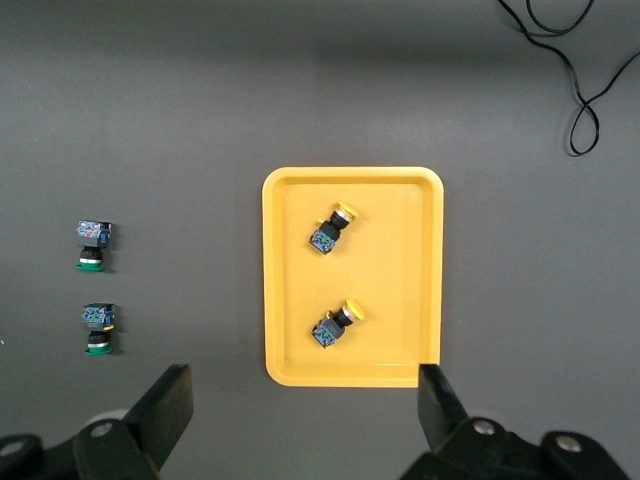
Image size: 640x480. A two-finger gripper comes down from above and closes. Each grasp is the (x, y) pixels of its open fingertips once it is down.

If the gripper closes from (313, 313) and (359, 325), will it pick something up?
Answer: Yes

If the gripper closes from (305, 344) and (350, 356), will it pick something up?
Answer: No

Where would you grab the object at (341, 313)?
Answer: [[324, 306], [347, 334]]

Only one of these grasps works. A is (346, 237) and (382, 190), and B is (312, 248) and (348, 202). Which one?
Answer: B

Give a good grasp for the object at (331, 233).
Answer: [[318, 217], [346, 237]]

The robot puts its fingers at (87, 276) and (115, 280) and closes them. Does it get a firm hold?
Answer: No

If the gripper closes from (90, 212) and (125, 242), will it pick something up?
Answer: No

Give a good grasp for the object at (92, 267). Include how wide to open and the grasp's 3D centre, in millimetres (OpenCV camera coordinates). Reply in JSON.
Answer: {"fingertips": [[89, 217], [91, 272]], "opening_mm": 89, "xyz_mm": [-370, 6, 613]}

